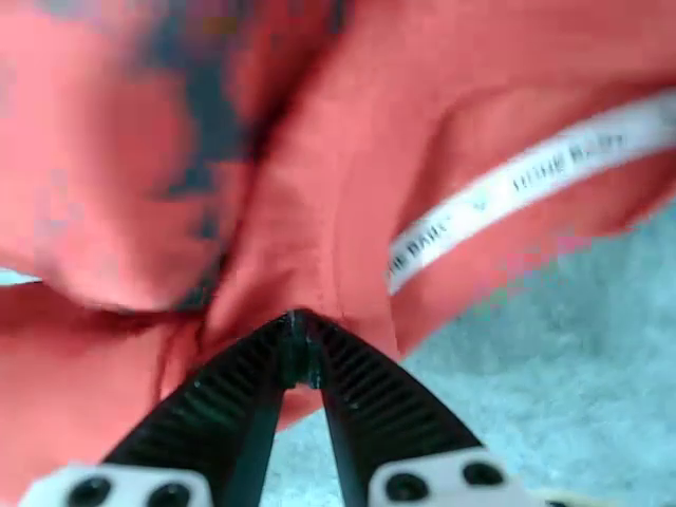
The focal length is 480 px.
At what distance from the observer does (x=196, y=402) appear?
0.309 ft

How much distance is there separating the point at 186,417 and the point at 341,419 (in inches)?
1.15

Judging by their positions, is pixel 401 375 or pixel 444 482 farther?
pixel 401 375

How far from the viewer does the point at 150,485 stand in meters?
0.072

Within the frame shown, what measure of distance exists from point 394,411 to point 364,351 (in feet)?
0.073

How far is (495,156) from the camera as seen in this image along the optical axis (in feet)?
0.407

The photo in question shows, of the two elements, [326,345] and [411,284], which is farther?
[411,284]

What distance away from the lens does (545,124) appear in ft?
0.390

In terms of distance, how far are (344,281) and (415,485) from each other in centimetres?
7.4

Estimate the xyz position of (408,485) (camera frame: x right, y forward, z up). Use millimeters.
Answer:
(13, 75, -37)

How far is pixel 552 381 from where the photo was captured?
17.5 centimetres

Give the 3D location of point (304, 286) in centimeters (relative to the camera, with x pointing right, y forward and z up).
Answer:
(-0.6, 14.4, -1.2)

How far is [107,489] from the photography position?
2.86 inches

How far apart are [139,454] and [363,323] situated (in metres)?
0.080

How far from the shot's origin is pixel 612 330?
160 mm

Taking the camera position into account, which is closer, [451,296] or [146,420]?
[146,420]

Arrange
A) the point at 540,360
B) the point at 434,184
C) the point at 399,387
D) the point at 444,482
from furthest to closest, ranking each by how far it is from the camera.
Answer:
the point at 540,360
the point at 434,184
the point at 399,387
the point at 444,482

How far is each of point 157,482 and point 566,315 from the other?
136 millimetres

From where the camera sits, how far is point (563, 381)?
0.175m

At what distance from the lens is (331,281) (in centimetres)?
14.4

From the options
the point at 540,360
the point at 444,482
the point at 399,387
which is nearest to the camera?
the point at 444,482

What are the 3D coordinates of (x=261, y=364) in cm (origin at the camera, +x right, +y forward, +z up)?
(-1.4, 10.9, -2.7)

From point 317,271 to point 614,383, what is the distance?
11.7cm
